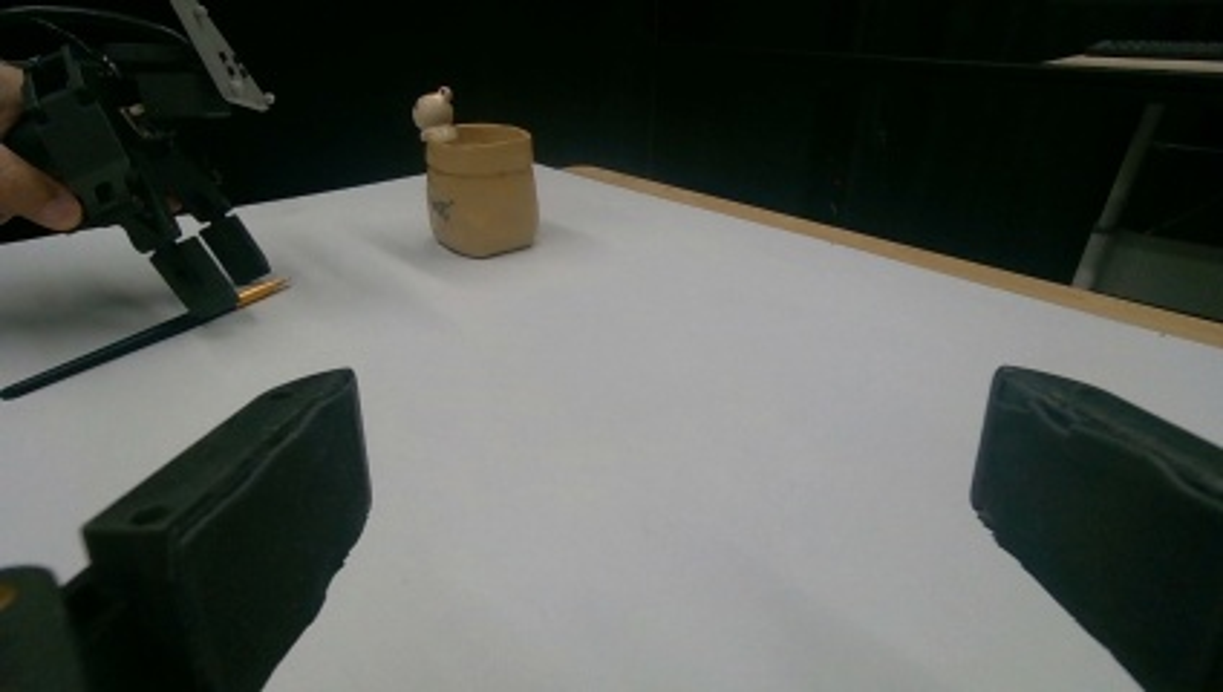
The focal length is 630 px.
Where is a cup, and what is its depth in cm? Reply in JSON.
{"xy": [480, 185], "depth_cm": 41.2}
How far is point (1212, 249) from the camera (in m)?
1.371
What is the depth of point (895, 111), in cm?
147.3
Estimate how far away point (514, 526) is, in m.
0.213
